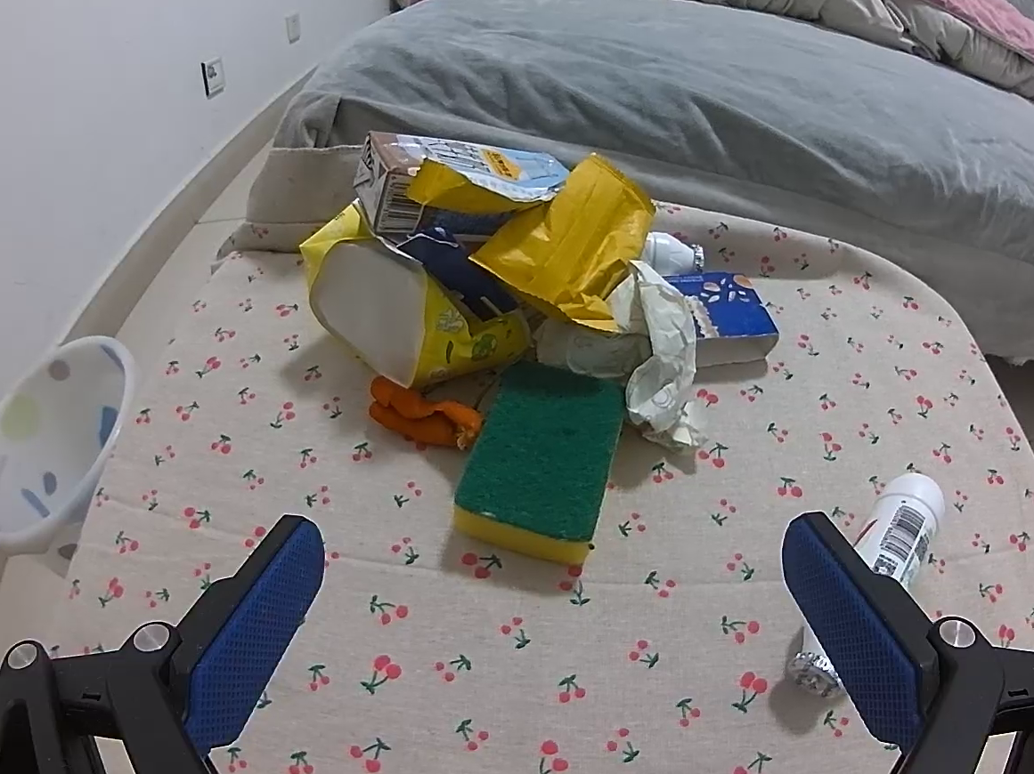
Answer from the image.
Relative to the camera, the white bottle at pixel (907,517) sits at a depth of 7.9 inches.
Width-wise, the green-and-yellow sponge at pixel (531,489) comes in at 2.3 inches.
